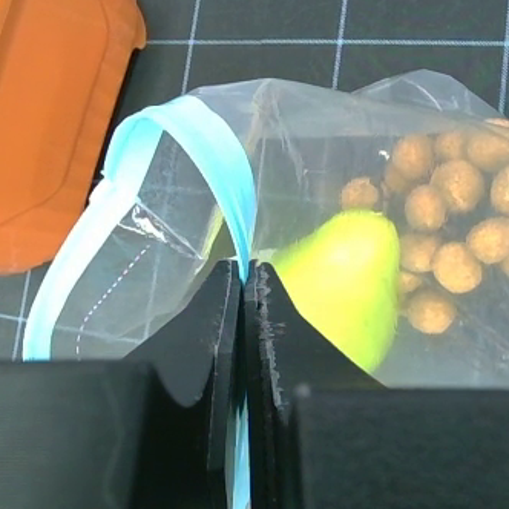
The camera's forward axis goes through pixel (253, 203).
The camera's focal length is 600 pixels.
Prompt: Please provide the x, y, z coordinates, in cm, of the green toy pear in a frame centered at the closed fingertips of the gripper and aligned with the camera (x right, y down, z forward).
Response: (3.8, 1.3, 9.0)

